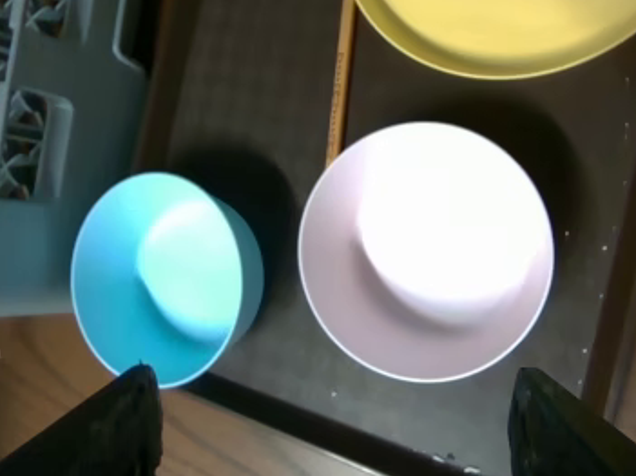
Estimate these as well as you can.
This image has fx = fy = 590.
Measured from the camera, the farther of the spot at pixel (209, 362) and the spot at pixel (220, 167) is the spot at pixel (220, 167).
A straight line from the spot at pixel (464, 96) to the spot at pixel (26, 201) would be 25.3 cm long.
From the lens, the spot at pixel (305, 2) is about 34.6 cm away.
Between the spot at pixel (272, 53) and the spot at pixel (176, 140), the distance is 8.6 cm.
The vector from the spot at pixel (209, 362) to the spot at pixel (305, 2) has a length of 21.6 cm.
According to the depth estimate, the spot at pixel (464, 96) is 30.9 cm from the camera.
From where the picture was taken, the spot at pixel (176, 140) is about 38.2 cm away.
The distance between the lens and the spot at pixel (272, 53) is 35.5 cm.
